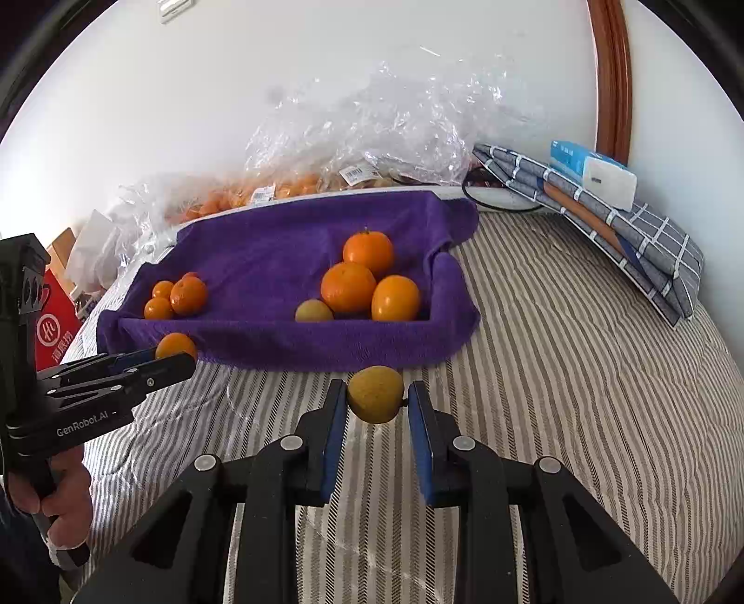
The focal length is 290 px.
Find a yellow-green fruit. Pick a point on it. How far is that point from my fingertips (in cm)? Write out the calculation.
Where the fingertips would meet: at (379, 395), depth ≈ 12.9 cm
Yellow-green fruit: at (375, 389), depth ≈ 11.3 cm
Ahead = object depth − fingertip depth = 11.3 − 12.9 = -1.6 cm
Right of the fingertips ≈ -0.2 cm
Down from the fingertips ≈ -0.7 cm
Total distance = √(ahead² + right² + down²) = √((-1.6)² + (-0.2)² + (-0.7)²) = 1.8 cm
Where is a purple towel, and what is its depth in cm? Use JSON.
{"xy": [262, 260], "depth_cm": 29.0}
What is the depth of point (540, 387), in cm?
15.6
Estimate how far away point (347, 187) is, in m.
0.36
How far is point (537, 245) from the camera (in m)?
0.27
